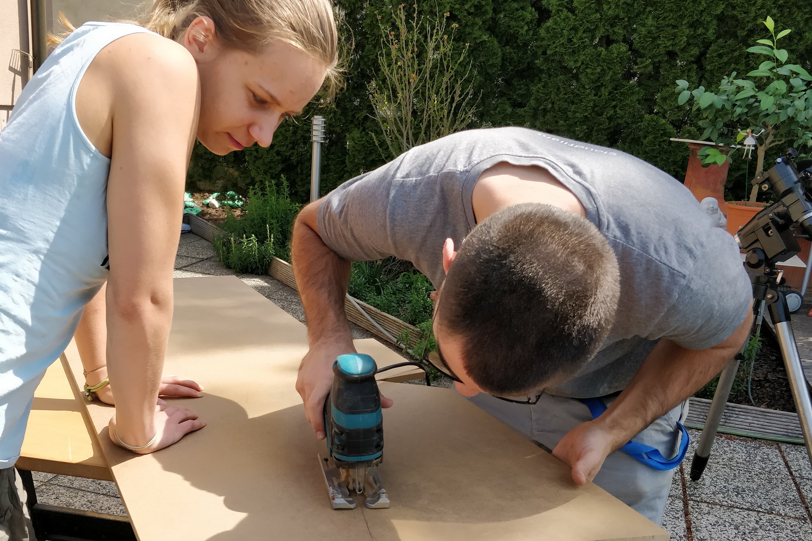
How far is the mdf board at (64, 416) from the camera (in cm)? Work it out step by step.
Opposite edges: (64, 354), (64, 474)
Real size ≈ 26.4 cm
Apparent size = 474 - 354 = 120 px
Focal length ≈ 780 px
Depth = focal length * real size / apparent size = 780 * 26.4 / 120 = 171.6 cm
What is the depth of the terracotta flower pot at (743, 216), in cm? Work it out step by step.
Opposite edges: (724, 209), (762, 209)
Real size ≈ 24.1 cm
Apparent size = 762 - 724 = 38 px
Depth = focal length * real size / apparent size = 780 * 24.1 / 38 = 494.7 cm
